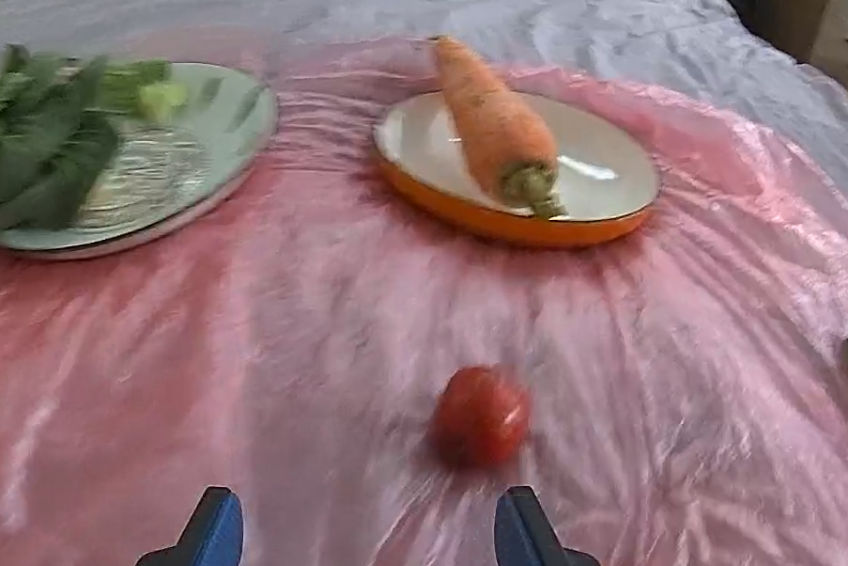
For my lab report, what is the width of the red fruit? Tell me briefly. My estimate is 3.2 centimeters.
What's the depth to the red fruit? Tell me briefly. It's roughly 18.0 centimeters from the lens.
